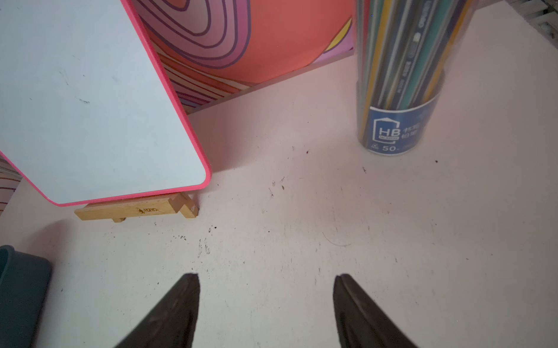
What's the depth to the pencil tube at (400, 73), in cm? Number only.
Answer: 14.6
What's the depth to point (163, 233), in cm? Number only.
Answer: 28.2
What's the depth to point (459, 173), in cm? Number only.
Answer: 20.1
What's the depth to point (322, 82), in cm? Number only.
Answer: 30.8
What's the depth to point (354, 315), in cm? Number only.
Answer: 7.5
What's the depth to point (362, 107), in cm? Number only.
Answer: 19.6
